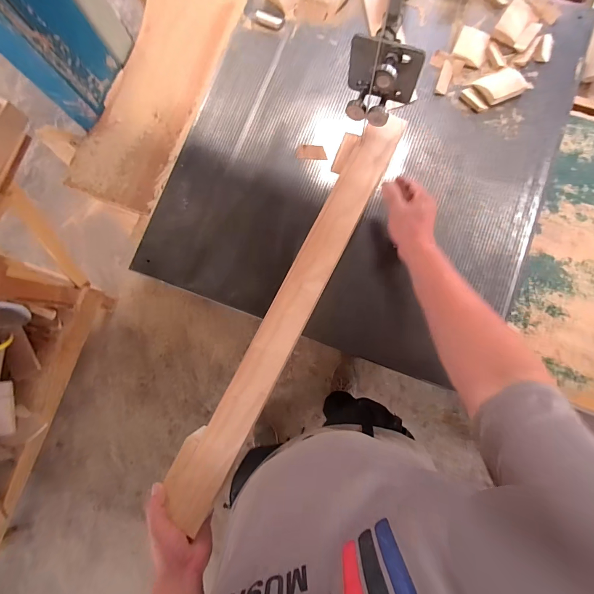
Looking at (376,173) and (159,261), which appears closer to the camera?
(376,173)

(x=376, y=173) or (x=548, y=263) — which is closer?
(x=376, y=173)

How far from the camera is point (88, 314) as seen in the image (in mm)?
1315

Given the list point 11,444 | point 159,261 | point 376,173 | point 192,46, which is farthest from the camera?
point 11,444

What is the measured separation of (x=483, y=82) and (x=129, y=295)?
149.2 centimetres

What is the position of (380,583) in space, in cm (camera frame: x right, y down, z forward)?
(5.6, 19.0, 21.7)

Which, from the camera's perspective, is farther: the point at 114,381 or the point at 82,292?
the point at 114,381

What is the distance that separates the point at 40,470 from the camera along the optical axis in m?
1.42

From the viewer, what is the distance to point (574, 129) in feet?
2.35

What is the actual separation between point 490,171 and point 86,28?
765 millimetres

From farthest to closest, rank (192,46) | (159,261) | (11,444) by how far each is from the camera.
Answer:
(11,444), (192,46), (159,261)

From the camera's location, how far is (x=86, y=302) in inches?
50.96

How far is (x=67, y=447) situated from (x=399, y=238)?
165.9cm

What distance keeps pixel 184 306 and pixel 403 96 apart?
1.27m

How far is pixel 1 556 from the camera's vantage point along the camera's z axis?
1.36 meters

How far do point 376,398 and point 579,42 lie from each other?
3.904 feet

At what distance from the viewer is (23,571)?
1.39 metres

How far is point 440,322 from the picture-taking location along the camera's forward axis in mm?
432

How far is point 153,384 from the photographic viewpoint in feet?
4.72

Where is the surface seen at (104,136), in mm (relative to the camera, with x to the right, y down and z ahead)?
(-382, -317, 648)

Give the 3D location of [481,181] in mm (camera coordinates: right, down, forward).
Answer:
(332, -207, 587)

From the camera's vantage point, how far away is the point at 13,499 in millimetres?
1251

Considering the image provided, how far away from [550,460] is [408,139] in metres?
0.55
